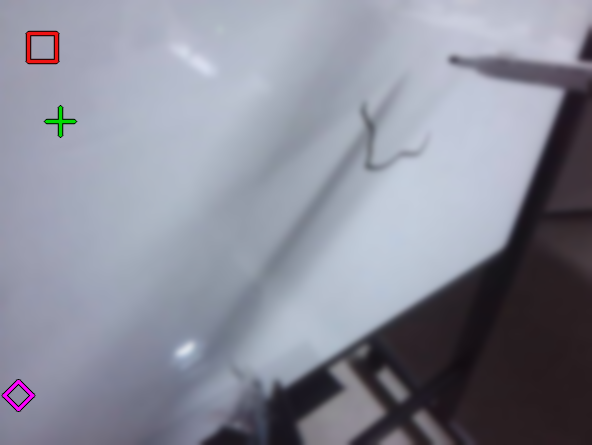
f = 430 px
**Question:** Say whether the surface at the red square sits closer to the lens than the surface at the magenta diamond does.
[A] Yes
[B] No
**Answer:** [A]

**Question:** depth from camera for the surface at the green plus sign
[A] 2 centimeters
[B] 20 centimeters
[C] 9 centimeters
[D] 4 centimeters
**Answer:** [B]

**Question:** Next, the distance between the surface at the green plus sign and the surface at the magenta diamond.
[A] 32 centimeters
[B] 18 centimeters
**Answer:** [B]

